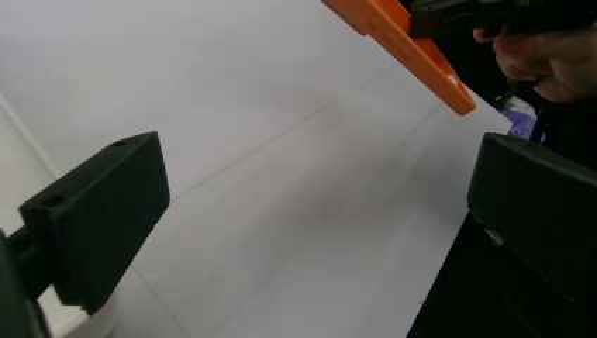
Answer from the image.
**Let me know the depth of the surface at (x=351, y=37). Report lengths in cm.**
approx. 47.9 centimeters

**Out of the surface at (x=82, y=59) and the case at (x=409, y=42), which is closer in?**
the case at (x=409, y=42)

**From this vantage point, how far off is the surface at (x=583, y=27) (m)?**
approx. 0.204 meters

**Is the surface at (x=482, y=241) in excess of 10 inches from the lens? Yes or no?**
yes

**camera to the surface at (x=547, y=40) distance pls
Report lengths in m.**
approx. 0.209 meters

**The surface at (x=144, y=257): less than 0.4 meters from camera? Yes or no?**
yes

